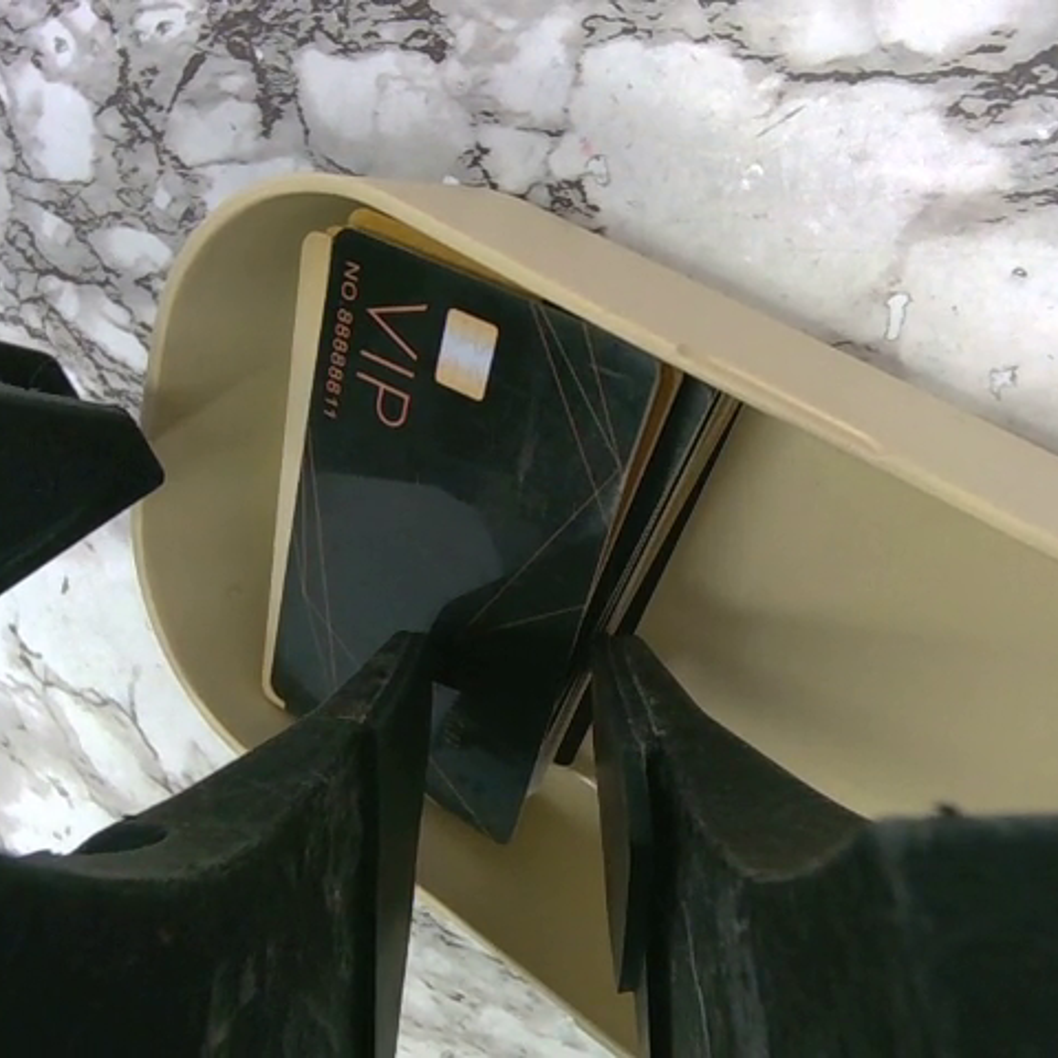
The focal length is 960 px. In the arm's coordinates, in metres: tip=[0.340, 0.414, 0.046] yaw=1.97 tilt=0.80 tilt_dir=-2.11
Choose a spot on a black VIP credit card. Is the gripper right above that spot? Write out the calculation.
Black VIP credit card: pixel (486, 402)
Where the gripper would land: (516, 653)
Offset right in the image ≈ 0.002 m
Offset up in the image ≈ 0.040 m
Image right, in the arm's axes = (cos(yaw), sin(yaw)) = (cos(1.97), sin(1.97)) = (-0.389, 0.921)
Image up, in the arm's axes = (-sin(yaw), cos(yaw)) = (-0.921, -0.389)
Move = offset right × image right + offset up × image up = 0.002 × (-0.389, 0.921) + 0.040 × (-0.921, -0.389) = (-0.038, -0.014) m
Target = tip + move = (0.340, 0.414) + (-0.038, -0.014) = (0.302, 0.400) m
Distance to move = √((-0.038)² + (-0.014)²) = 0.040 m
Lined up (within 0.02 m)? 0.040 ≥ 0.02, so no
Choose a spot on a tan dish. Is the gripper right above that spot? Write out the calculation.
Tan dish: pixel (984, 640)
Where the gripper would land: (516, 653)
Offset right in the image ≈ 0.064 m
Offset up in the image ≈ 0.005 m
Image right, in the arm's axes = (cos(yaw), sin(yaw)) = (cos(1.97), sin(1.97)) = (-0.389, 0.921)
Image up, in the arm's axes = (-sin(yaw), cos(yaw)) = (-0.921, -0.389)
Move = offset right × image right + offset up × image up = 0.064 × (-0.389, 0.921) + 0.005 × (-0.921, -0.389) = (-0.030, 0.057) m
Target = tip + move = (0.340, 0.414) + (-0.030, 0.057) = (0.310, 0.471) m
Distance to move = √((-0.030)² + 0.057²) = 0.064 m
Lined up (within 0.02 m)? 0.064 ≥ 0.02, so no
